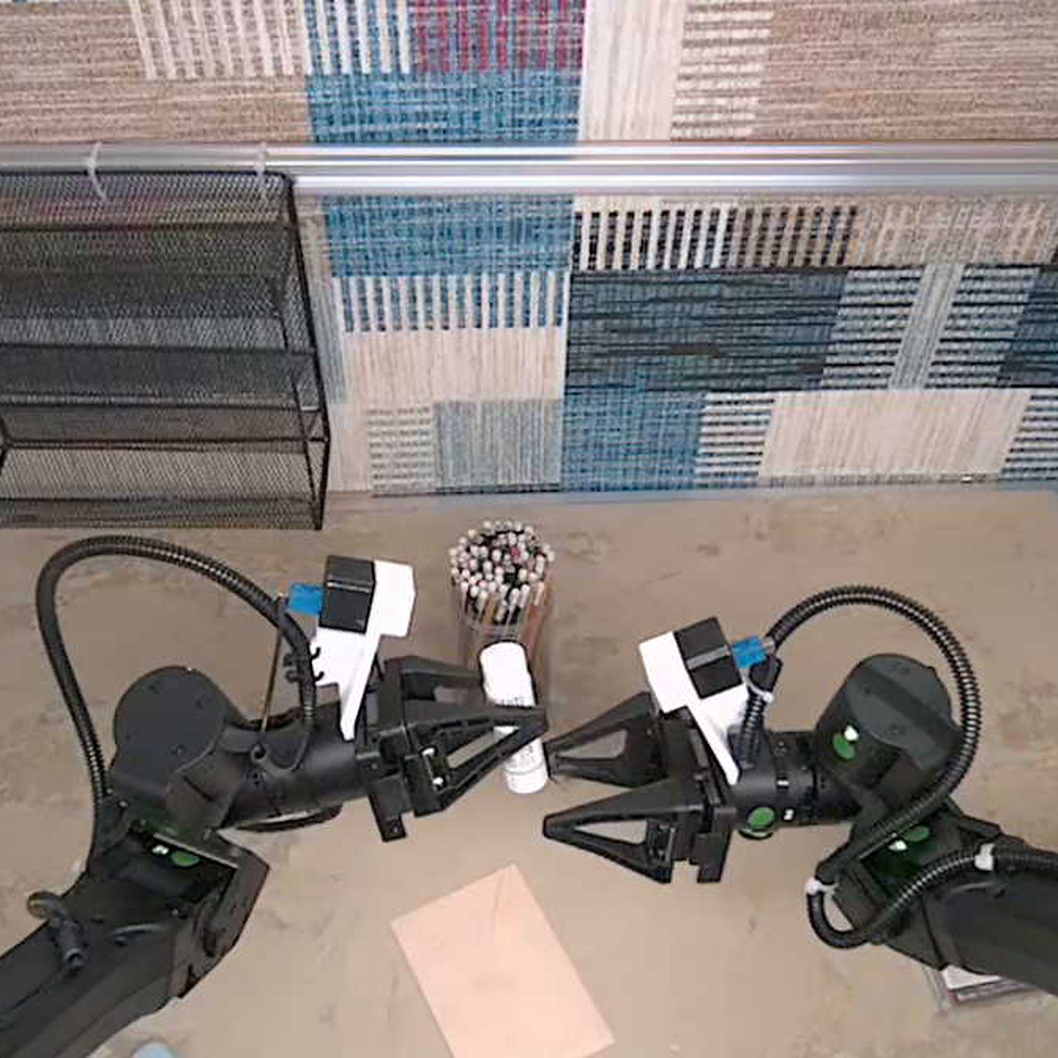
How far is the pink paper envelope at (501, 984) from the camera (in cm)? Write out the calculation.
Edge pixels: (436, 1016), (566, 951)
True span ≈ 10.9 cm
Apparent span = sqrt((566 - 436)^2 + (1016 - 951)^2) = 145 px
Focal length ≈ 1200 px
Distance = focal length * true span / apparent span = 1200 * 10.9 / 145 = 90.2 cm
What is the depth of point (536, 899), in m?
0.942
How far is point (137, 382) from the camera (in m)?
1.147
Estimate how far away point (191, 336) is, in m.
1.113
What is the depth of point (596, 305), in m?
1.094
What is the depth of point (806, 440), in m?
1.226
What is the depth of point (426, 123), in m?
0.952
